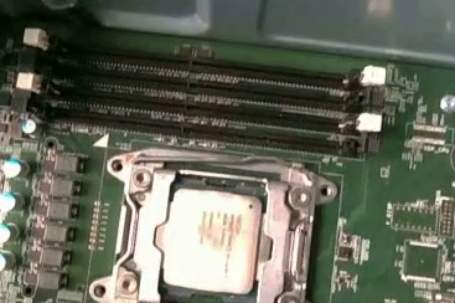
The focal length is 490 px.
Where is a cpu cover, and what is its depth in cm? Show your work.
Position in the image: (290, 232)
Edges: (118, 231), (309, 252)
Apparent size = √((309 − 118)² + (252 − 231)²) = 192 px
Real size ≈ 8.4 cm
Depth = focal length × real size / apparent size = 490 × 8.4 / 192 = 21.4 cm
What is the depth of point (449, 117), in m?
0.223
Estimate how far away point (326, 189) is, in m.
0.221
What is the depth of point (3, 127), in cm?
22.5
